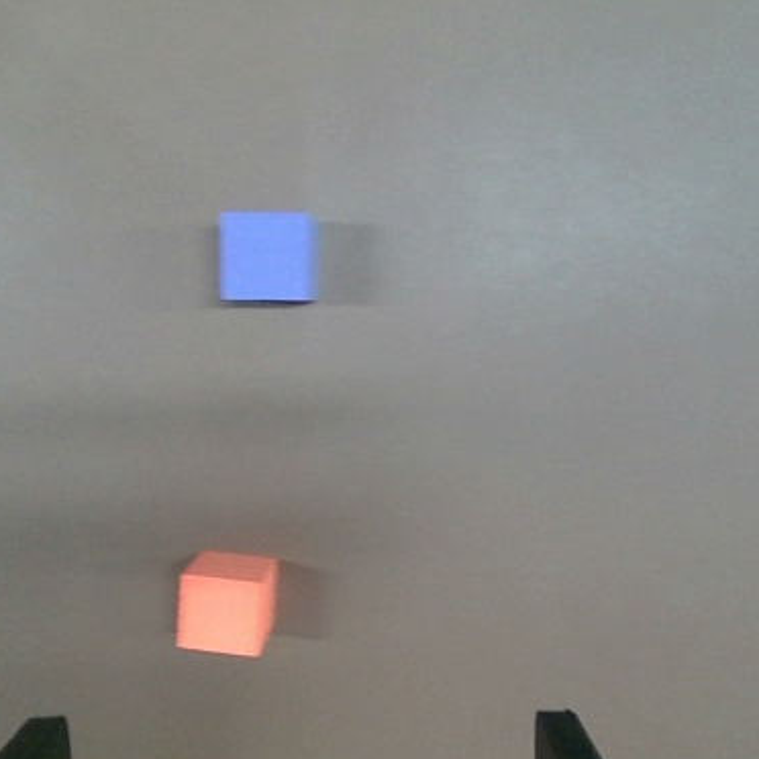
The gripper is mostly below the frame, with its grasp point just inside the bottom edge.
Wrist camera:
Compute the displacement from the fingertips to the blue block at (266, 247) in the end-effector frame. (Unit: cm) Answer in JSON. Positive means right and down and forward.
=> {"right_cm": -4.7, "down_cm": -14.7, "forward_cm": 40.0}
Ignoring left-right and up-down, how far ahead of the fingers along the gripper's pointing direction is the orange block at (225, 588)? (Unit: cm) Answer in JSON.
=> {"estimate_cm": 42.5}
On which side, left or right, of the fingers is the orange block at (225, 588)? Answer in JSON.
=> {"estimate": "left"}
